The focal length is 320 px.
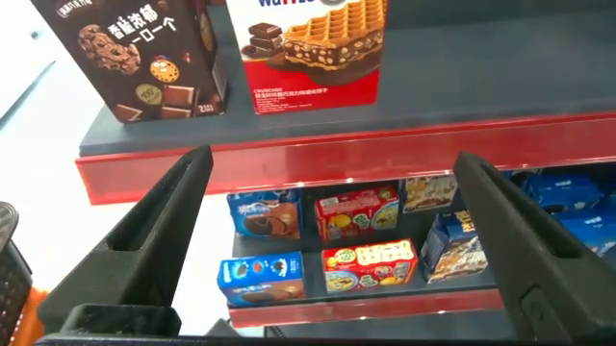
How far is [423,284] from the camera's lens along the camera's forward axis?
0.49 meters

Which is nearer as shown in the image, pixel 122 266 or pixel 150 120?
pixel 122 266

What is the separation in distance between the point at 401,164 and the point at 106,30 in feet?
0.65

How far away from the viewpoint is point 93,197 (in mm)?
227

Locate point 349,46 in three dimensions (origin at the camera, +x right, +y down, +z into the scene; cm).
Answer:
(2.4, -7.6, 18.5)

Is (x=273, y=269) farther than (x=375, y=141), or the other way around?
(x=273, y=269)

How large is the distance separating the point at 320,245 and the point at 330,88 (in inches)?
15.36

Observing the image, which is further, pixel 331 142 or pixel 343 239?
pixel 343 239

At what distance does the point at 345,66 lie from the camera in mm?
195

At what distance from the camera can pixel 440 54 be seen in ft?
0.72

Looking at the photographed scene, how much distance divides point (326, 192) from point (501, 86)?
0.39m

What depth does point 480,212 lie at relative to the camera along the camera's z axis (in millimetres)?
106

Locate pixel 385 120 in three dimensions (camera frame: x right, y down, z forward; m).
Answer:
(0.050, -0.036, 0.204)

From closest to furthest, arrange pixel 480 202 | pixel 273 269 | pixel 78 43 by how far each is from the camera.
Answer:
pixel 480 202 → pixel 78 43 → pixel 273 269

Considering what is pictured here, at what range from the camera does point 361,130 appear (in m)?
0.21

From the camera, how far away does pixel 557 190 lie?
0.46 m

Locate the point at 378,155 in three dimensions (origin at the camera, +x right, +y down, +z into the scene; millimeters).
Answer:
(48, -14, 213)

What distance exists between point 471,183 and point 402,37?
16.8 centimetres

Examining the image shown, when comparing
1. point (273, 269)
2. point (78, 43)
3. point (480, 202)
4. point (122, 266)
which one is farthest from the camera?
point (273, 269)

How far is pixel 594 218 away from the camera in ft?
1.44

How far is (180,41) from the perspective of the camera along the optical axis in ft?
0.60

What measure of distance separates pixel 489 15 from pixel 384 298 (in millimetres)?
398
